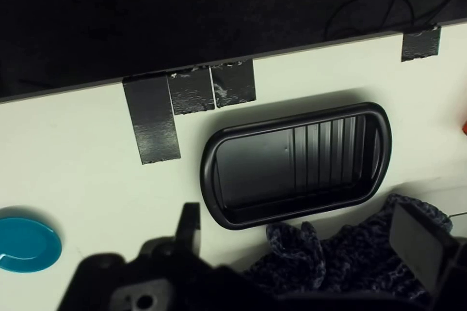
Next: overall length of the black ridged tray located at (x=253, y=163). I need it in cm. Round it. About 26 cm
